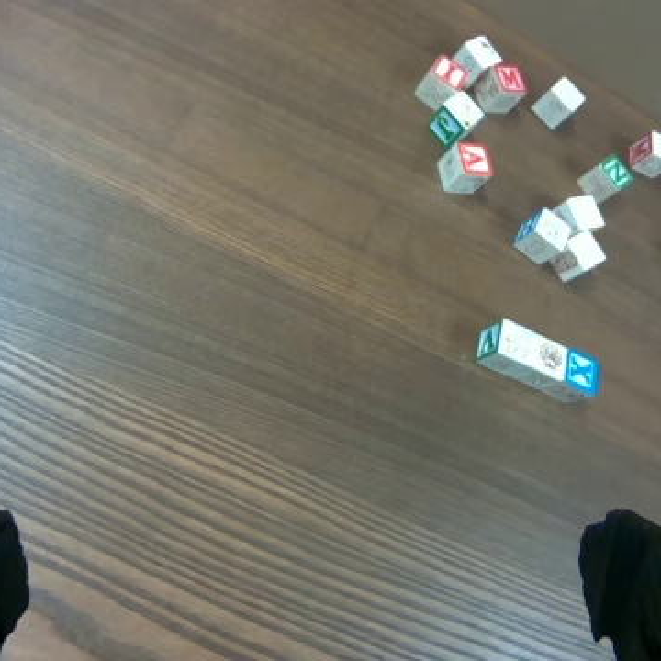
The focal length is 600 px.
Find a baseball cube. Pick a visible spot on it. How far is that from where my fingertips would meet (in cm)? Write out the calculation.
Where the fingertips would meet: at (307, 543), depth ≈ 9.5 cm
Baseball cube: at (465, 164), depth ≈ 48.5 cm
Forward = object depth - fingertip depth = 48.5 - 9.5 = 39.0 cm
Right of the fingertips ≈ 12.4 cm
Down from the fingertips ≈ -17.1 cm
Straight-line distance = sqrt(forward^2 + right^2 + down^2) = sqrt(39.0^2 + 12.4^2 + (-17.1)^2) = 44.4 cm
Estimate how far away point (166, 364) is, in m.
0.376
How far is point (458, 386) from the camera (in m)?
0.446
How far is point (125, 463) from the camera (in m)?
0.350
